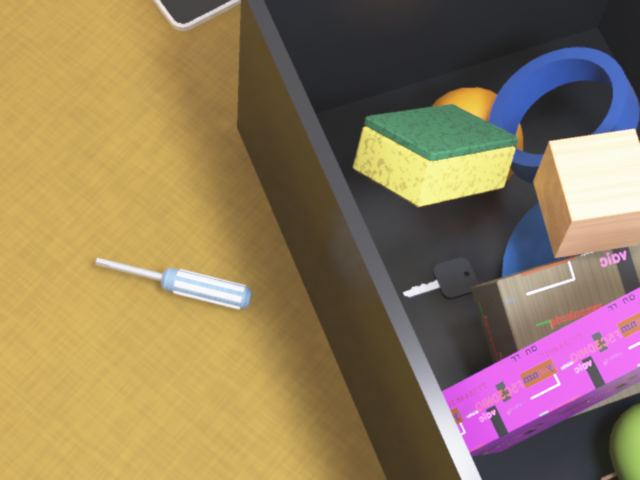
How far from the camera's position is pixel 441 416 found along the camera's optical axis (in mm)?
747

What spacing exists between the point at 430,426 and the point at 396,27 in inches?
12.41

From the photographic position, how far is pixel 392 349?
786 millimetres

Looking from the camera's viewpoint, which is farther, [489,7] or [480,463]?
[489,7]

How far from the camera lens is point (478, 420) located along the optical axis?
77.4 cm

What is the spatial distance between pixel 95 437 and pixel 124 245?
139 mm

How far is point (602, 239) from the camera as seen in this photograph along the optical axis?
0.847 m

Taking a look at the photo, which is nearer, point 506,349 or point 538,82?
point 506,349

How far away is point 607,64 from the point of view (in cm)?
89.8

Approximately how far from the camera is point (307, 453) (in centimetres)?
91.0

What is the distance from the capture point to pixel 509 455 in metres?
0.915

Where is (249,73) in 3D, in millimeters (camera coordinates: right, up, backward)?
(-46, 109, -916)

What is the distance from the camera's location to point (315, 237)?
0.882 meters

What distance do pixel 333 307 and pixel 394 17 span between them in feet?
0.668

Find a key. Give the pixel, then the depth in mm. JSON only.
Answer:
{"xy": [449, 280], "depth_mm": 964}

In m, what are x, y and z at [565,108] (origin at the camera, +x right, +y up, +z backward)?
(0.182, 0.098, -1.036)

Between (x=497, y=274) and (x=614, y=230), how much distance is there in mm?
148

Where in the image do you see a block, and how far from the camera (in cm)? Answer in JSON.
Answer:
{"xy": [591, 192], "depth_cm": 82.0}

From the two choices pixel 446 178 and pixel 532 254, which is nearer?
pixel 446 178
